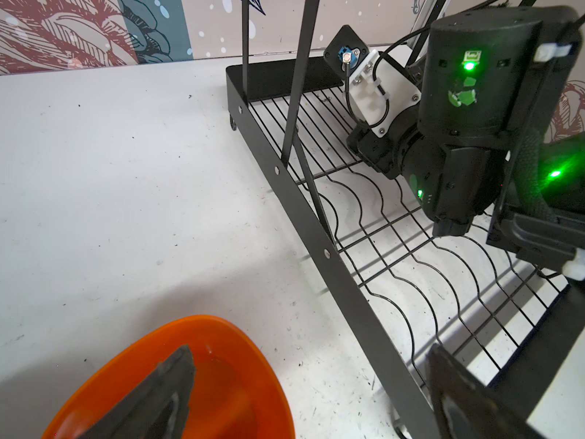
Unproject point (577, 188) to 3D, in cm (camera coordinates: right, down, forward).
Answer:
(15.7, -1.6, 12.5)

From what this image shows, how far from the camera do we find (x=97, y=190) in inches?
10.86

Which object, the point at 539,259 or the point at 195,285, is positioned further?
the point at 195,285

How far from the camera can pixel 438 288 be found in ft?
0.87

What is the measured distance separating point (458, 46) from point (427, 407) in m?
0.20

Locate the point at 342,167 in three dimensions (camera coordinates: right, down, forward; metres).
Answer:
(0.071, -0.068, 0.341)

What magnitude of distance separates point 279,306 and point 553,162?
0.734 feet

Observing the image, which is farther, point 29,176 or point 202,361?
point 29,176

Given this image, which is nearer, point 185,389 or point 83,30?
point 185,389

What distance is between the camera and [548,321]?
0.24 meters

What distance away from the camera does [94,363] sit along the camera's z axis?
0.20 metres

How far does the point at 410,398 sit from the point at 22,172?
1.353 feet

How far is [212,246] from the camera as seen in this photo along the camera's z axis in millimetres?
262

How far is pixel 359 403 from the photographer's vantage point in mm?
209

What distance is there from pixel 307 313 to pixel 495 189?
0.18 meters

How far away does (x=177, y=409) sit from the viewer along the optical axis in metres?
0.09

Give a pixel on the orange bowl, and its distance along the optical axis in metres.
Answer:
[231, 376], 0.208 metres

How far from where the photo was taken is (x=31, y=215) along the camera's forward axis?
9.98 inches
